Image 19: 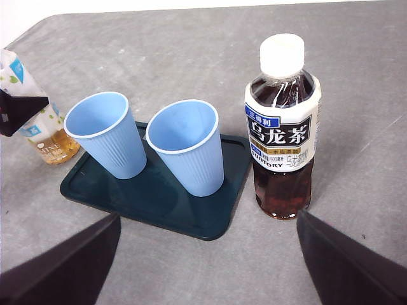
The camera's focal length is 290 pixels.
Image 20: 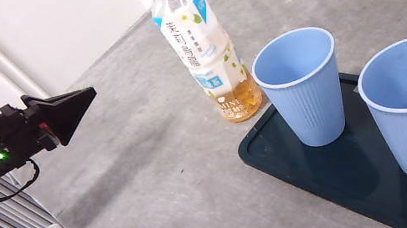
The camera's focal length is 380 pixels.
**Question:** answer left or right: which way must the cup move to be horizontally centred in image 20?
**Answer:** left

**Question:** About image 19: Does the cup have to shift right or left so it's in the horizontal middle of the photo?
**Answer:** right

